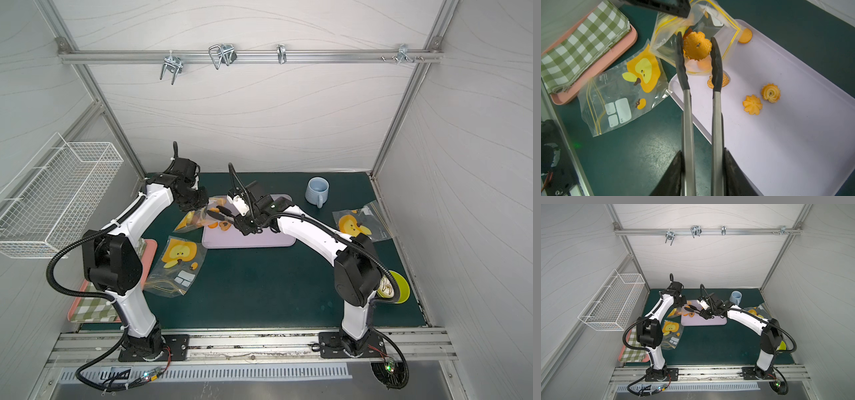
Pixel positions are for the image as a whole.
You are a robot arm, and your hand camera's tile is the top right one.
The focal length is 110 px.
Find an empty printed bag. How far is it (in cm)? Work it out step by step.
Position in the image: (622, 95)
Opposite edges: (583, 121), (661, 65)
Apparent size = sqrt((661 - 583)**2 + (121 - 65)**2) = 96 px
Actual size ~ 26.3 cm
Depth = focal length * actual size / apparent size = 110 * 26.3 / 96 = 30.1 cm
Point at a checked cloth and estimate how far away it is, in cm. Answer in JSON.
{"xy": [583, 43], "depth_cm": 35.9}
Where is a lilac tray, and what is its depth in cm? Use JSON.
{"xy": [787, 135], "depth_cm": 23.6}
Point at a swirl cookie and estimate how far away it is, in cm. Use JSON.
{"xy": [770, 93], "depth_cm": 25.9}
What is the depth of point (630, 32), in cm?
35.5
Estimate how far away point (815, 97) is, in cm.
24.7
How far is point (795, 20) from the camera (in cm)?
30.0
